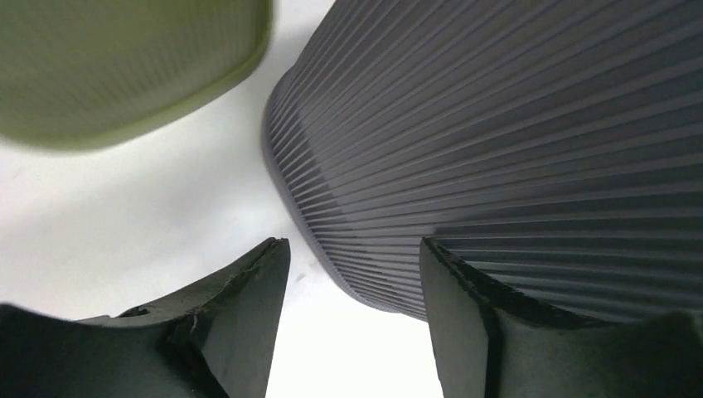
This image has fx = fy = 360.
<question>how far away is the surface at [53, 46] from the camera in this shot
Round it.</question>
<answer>15 cm</answer>
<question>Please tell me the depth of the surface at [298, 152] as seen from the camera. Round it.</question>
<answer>22 cm</answer>
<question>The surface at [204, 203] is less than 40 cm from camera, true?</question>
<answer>yes</answer>
